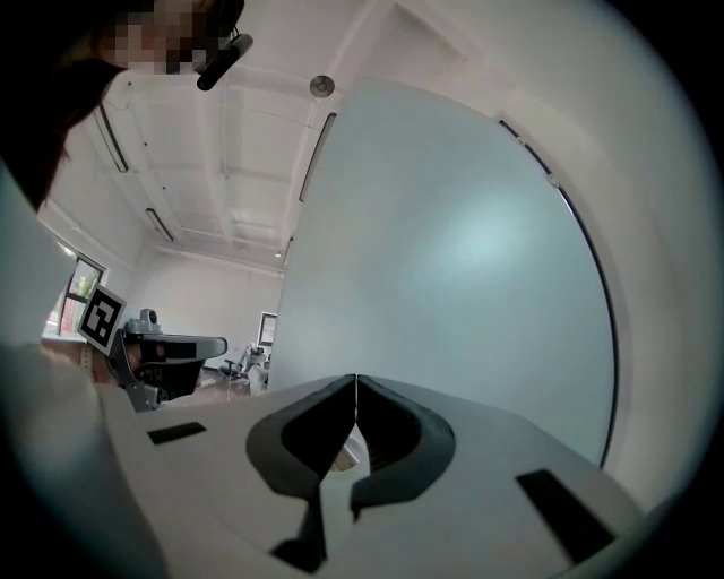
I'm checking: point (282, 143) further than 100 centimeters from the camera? yes
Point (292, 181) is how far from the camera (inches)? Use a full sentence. The range from the camera to point (292, 181) is 100.5 inches.
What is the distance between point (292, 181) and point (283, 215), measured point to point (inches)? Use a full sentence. The real-world distance between point (292, 181) and point (283, 215) is approximately 37.0 inches.
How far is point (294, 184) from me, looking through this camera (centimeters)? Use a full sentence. Measured from the camera, point (294, 184) is 262.6 centimeters away.
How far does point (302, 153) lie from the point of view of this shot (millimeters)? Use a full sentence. Point (302, 153) has a depth from the camera of 2060 millimeters.
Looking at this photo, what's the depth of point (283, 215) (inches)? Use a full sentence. Looking through the camera, point (283, 215) is about 130.7 inches away.
